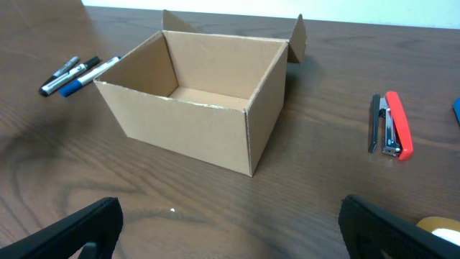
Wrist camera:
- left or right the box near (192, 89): left
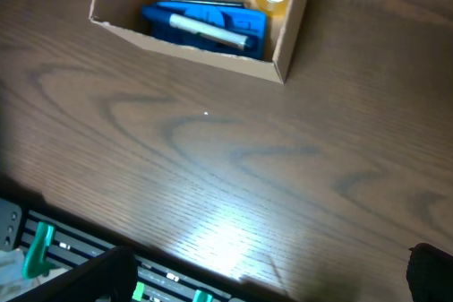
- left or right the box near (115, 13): left
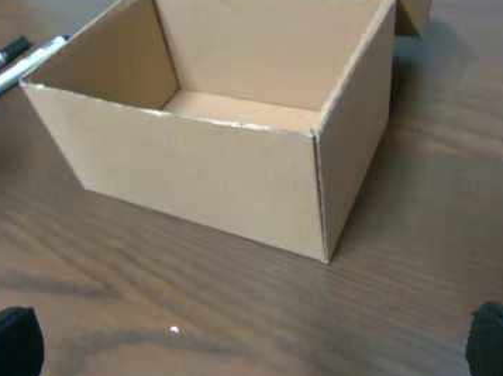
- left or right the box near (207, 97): left
